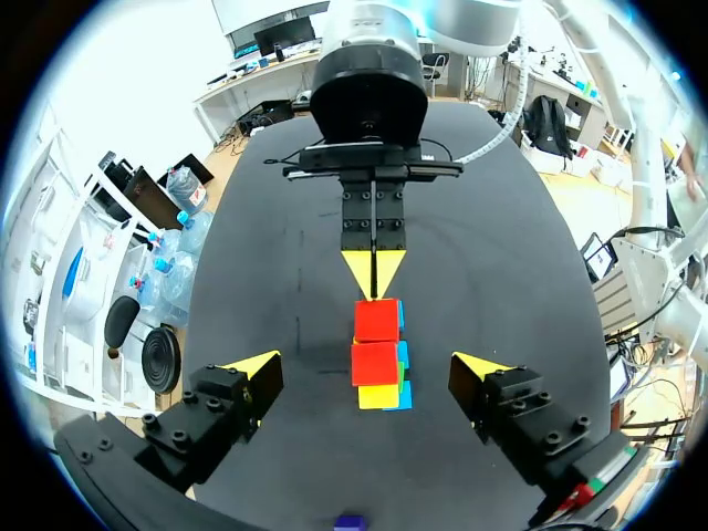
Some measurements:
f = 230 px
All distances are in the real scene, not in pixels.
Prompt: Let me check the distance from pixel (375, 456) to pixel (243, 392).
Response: ~0.225 metres

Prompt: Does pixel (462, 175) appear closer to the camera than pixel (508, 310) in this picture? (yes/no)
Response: no

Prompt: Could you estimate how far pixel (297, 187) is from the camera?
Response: ~0.403 metres

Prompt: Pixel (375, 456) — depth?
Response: ~0.204 metres

